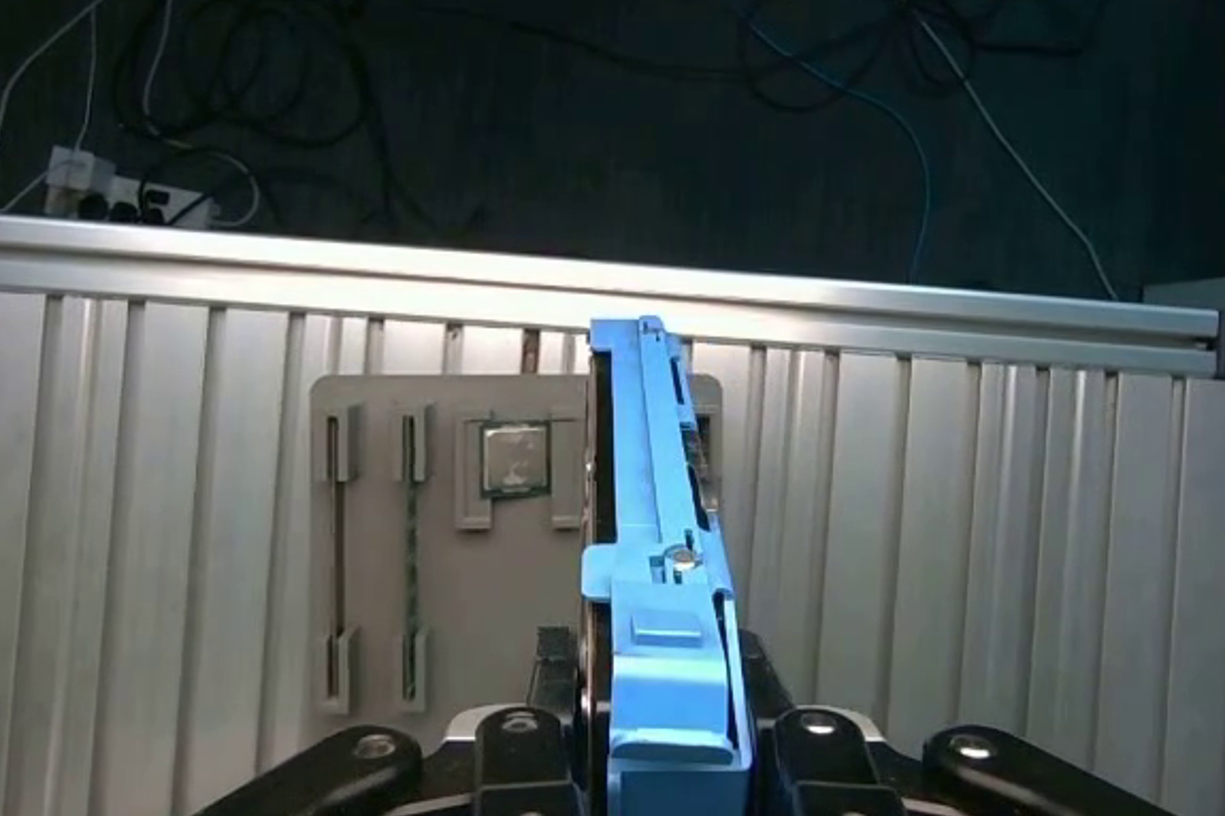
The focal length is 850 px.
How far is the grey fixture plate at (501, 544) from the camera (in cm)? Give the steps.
Real size ≈ 16.9 cm
Edges: (447, 376), (447, 712)
Apparent size = 712 - 376 = 336 px
Distance = focal length * real size / apparent size = 850 * 16.9 / 336 = 42.8 cm
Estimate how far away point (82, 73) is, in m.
1.229
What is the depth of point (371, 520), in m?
0.416
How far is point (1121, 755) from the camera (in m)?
0.454
